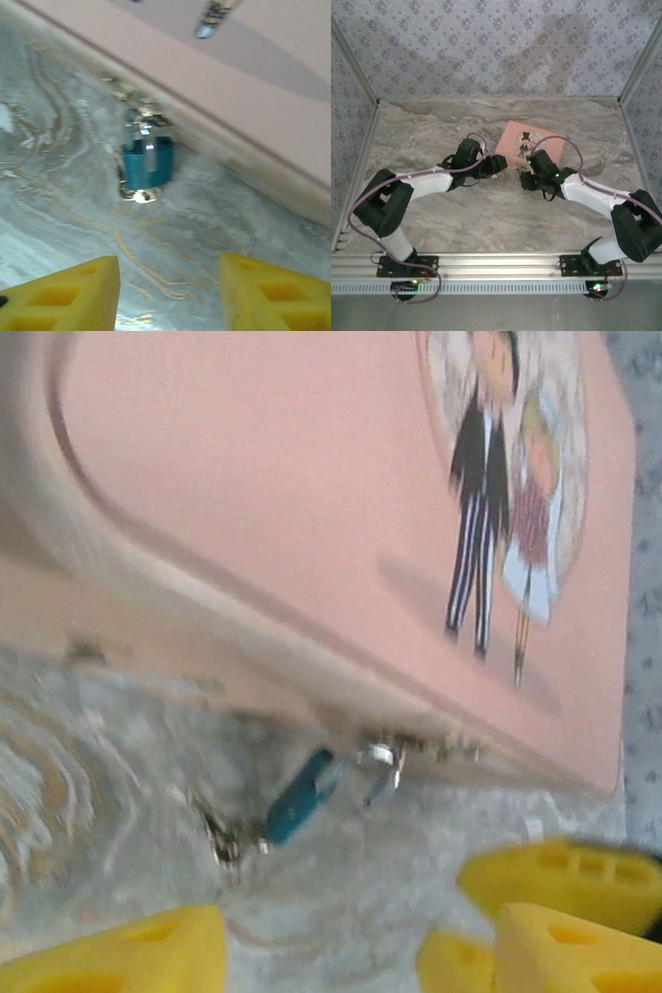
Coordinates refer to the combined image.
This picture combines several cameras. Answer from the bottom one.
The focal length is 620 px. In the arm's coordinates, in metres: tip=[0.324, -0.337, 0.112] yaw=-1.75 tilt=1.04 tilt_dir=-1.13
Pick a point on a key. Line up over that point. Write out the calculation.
Key: pixel (218, 835)
Going straight down, the gripper lands at: (42, 868)
Error right in the image ~ 0.057 m
Error up in the image ~ 0.002 m
Image right, in the arm's axes = (cos(yaw), sin(yaw)) = (cos(-1.75), sin(-1.75)) = (-0.178, -0.984)
Image up, in the arm's axes = (-sin(yaw), cos(yaw)) = (0.984, -0.178)
Move = error right * image right + error up * image up = 0.057 * (-0.178, -0.984) + 0.002 * (0.984, -0.178) = (-0.008, -0.056) m
New position = tip + move = (0.324, -0.337) + (-0.008, -0.056) = (0.316, -0.393) m
Distance to move = sqrt((-0.008)**2 + (-0.056)**2) = 0.057 m
Already lined up (within 0.02 m)? 0.057 >= 0.02, so no
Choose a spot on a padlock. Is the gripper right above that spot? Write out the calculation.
Padlock: pixel (304, 796)
Going straight down, the gripper lands at: (42, 868)
Error right in the image ~ 0.064 m
Error up in the image ~ 0.016 m
Image right, in the arm's axes = (cos(yaw), sin(yaw)) = (cos(-1.75), sin(-1.75)) = (-0.178, -0.984)
Image up, in the arm's axes = (-sin(yaw), cos(yaw)) = (0.984, -0.178)
Move = error right * image right + error up * image up = 0.064 * (-0.178, -0.984) + 0.016 * (0.984, -0.178) = (0.004, -0.066) m
New position = tip + move = (0.324, -0.337) + (0.004, -0.066) = (0.328, -0.403) m
Distance to move = sqrt(0.004**2 + (-0.066)**2) = 0.066 m
Lined up (within 0.02 m)? 0.066 >= 0.02, so no
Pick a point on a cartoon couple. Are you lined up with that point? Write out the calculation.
Cartoon couple: pixel (501, 488)
Going straight down, the gripper lands at: (42, 868)
Error right in the image ~ 0.072 m
Error up in the image ~ 0.097 m
Image right, in the arm's axes = (cos(yaw), sin(yaw)) = (cos(-1.75), sin(-1.75)) = (-0.178, -0.984)
Image up, in the arm's axes = (-sin(yaw), cos(yaw)) = (0.984, -0.178)
Move = error right * image right + error up * image up = 0.072 * (-0.178, -0.984) + 0.097 * (0.984, -0.178) = (0.083, -0.088) m
New position = tip + move = (0.324, -0.337) + (0.083, -0.088) = (0.407, -0.425) m
Distance to move = sqrt(0.083**2 + (-0.088)**2) = 0.121 m
Lined up (within 0.02 m)? 0.121 >= 0.02, so no
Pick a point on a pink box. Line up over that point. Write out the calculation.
Pink box: pixel (311, 488)
Going straight down, the gripper lands at: (42, 868)
Error right in the image ~ -0.002 m
Error up in the image ~ 0.072 m
Image right, in the arm's axes = (cos(yaw), sin(yaw)) = (cos(-1.75), sin(-1.75)) = (-0.178, -0.984)
Image up, in the arm's axes = (-sin(yaw), cos(yaw)) = (0.984, -0.178)
Move = error right * image right + error up * image up = -0.002 * (-0.178, -0.984) + 0.072 * (0.984, -0.178) = (0.071, -0.011) m
New position = tip + move = (0.324, -0.337) + (0.071, -0.011) = (0.395, -0.348) m
Distance to move = sqrt(0.071**2 + (-0.011)**2) = 0.072 m
Already lined up (within 0.02 m)? 0.072 >= 0.02, so no
